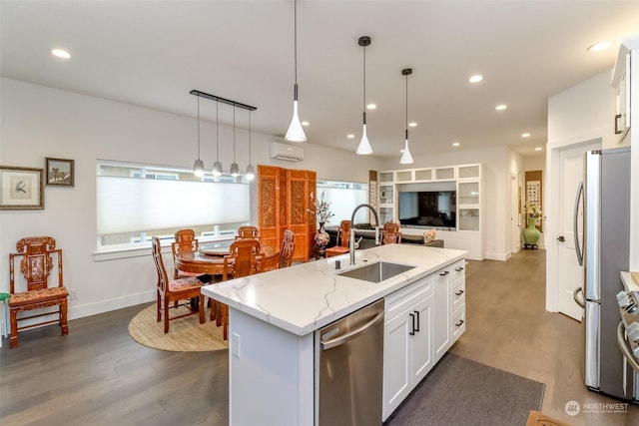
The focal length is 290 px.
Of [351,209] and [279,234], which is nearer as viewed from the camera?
[279,234]

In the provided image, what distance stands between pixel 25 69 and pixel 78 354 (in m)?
2.94

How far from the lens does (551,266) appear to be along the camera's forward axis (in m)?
3.73

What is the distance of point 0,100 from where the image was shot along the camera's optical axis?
10.3ft

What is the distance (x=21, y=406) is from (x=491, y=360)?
3724mm

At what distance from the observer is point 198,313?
3727 mm

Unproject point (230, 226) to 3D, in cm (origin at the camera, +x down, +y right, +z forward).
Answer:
(27, -169, 545)

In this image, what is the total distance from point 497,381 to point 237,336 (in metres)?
2.13

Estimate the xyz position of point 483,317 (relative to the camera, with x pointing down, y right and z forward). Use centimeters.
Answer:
(129, 203, 355)

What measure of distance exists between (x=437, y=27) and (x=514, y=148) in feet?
21.7

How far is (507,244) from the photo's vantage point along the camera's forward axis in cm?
730

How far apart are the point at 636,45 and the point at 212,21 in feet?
9.70

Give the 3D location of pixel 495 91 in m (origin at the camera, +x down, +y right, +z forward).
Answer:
(-1.53, 2.21, 3.60)

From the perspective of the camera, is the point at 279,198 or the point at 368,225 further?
the point at 368,225

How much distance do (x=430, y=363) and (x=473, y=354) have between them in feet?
2.40

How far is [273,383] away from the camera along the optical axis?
1.39 meters

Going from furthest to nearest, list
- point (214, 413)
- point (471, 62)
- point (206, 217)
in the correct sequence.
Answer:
point (206, 217) → point (471, 62) → point (214, 413)

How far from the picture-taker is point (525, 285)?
4.89 m

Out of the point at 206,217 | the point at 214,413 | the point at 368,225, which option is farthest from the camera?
the point at 368,225

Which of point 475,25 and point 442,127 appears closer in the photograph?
point 475,25

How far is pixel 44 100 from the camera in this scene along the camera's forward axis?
3398 mm

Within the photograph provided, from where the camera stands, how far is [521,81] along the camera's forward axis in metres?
3.31

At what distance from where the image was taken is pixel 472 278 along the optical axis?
17.5 ft
